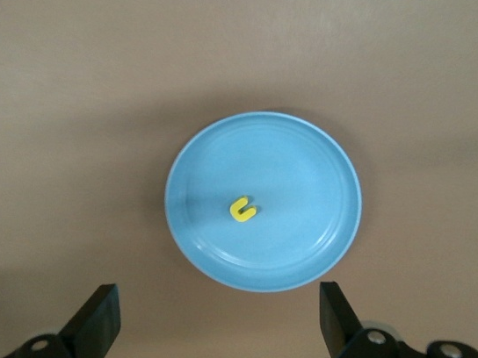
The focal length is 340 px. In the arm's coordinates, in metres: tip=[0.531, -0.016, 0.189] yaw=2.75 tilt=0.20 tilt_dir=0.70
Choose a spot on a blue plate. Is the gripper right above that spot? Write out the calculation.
Blue plate: at (272, 158)
Where the gripper would land: (247, 167)
Offset right in the picture ≈ 0.025 m
Offset up in the picture ≈ 0.009 m
Picture right, in the arm's axes = (cos(yaw), sin(yaw)) = (cos(2.75), sin(2.75)) = (-0.924, 0.382)
Picture up, in the arm's axes = (-sin(yaw), cos(yaw)) = (-0.382, -0.924)
Move = offset right · picture right + offset up · picture up = 0.025 · (-0.924, 0.382) + 0.009 · (-0.382, -0.924) = (-0.027, 0.001) m
New position = tip + move = (0.531, -0.016) + (-0.027, 0.001) = (0.504, -0.015) m
Length of the move = √((-0.027)² + 0.001²) = 0.027 m
Lined up (within 0.02 m)? 0.027 ≥ 0.02, so no
